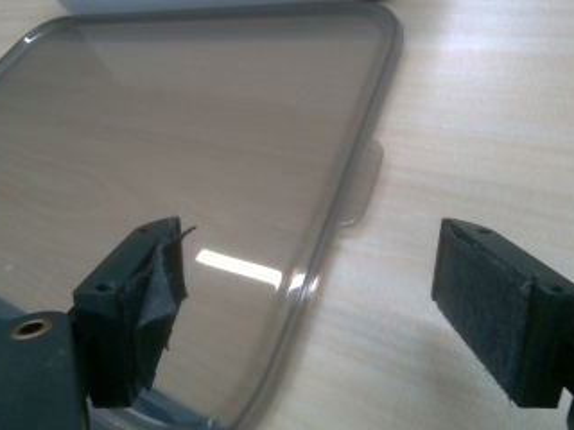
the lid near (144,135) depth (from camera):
21.6 cm
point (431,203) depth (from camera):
15.2 cm
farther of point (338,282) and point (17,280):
Point (17,280)
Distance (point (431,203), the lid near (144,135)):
15.5 cm
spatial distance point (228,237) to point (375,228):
6.1 cm
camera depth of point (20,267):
18.7 cm
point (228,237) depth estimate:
16.7 cm
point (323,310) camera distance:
14.1 cm
